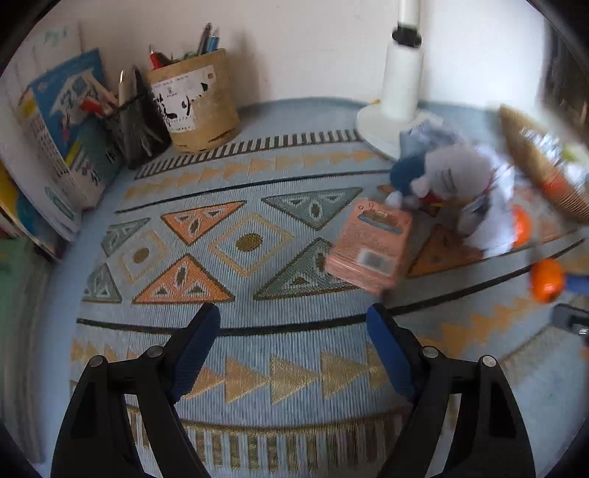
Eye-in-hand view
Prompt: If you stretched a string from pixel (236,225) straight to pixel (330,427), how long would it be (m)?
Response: Approximately 0.152 metres.

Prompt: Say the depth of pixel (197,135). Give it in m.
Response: Approximately 0.225 metres.

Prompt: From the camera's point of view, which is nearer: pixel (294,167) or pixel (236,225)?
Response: Pixel (236,225).

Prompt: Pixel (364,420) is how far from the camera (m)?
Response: Approximately 0.089 metres.

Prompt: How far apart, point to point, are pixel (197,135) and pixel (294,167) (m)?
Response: Approximately 0.126 metres.

